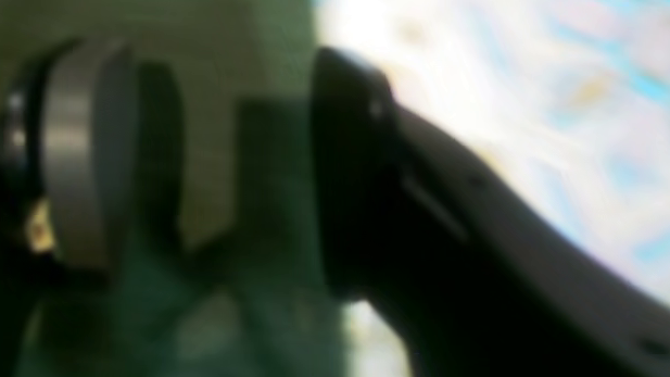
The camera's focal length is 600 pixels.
Q: What's the depth to the spot at pixel (124, 10)? Tell me briefly.
A: Roughly 12.9 cm.
Q: Is the spot at pixel (185, 130) nearer the camera than the spot at pixel (640, 247) is? True or false?
A: true
Q: What's the distance from my viewpoint to the spot at pixel (331, 375)? Tell me briefly.
A: Its depth is about 14.8 cm.
